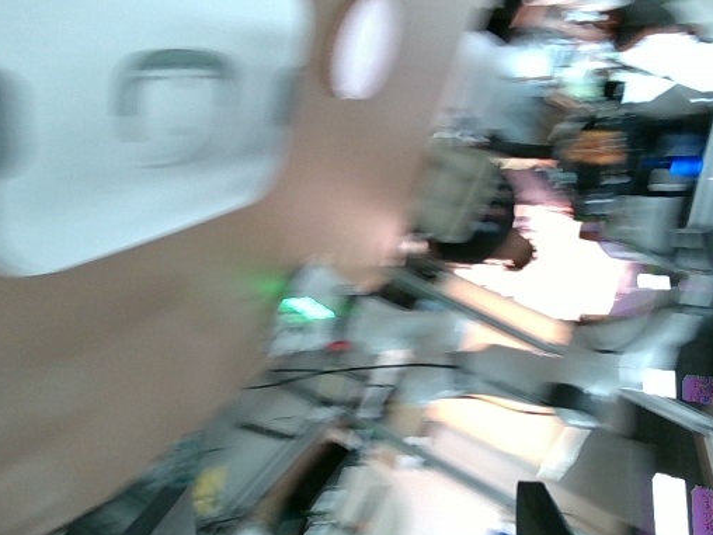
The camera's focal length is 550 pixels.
Question: how far away is the box near 96,100 from the camera in this shot
1) 17.3 cm
2) 7.9 cm
3) 38.1 cm
4) 3.6 cm
Answer: 3

Question: what is distance of point 334,263 to the camera
1) 145.4 cm
2) 240.7 cm
3) 87.9 cm
4) 53.1 cm
Answer: 1

Question: Between point 329,215 and point 89,122, which is further from where the shot was taken?
1) point 329,215
2) point 89,122
Answer: 1

